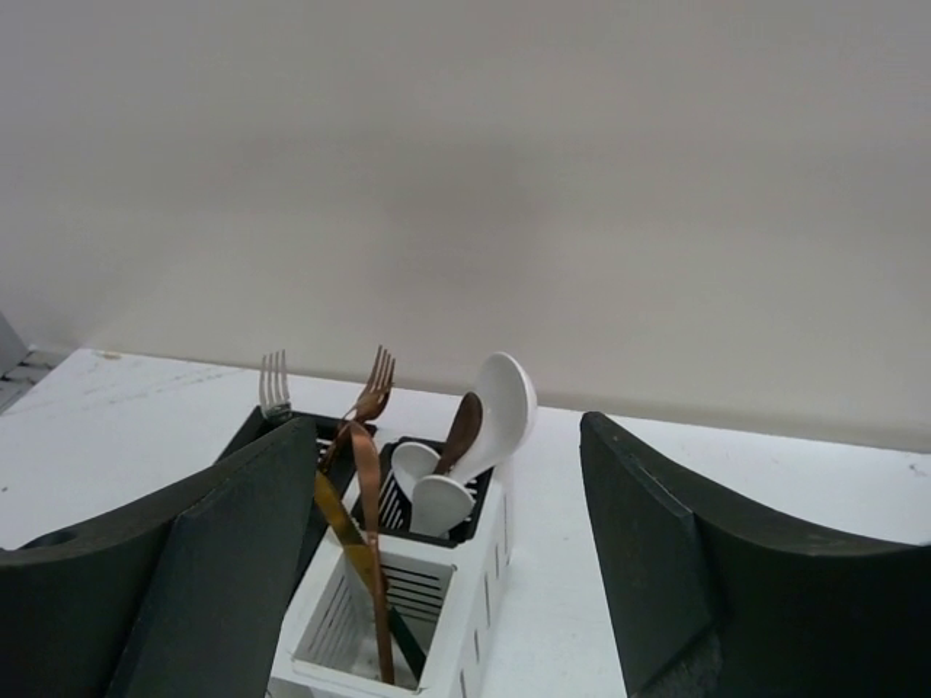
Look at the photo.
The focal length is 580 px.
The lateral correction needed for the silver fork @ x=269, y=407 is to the left.
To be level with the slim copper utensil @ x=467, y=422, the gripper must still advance 5.7 in.
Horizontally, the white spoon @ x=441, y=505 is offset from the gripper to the left.
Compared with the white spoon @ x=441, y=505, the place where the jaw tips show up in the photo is higher.
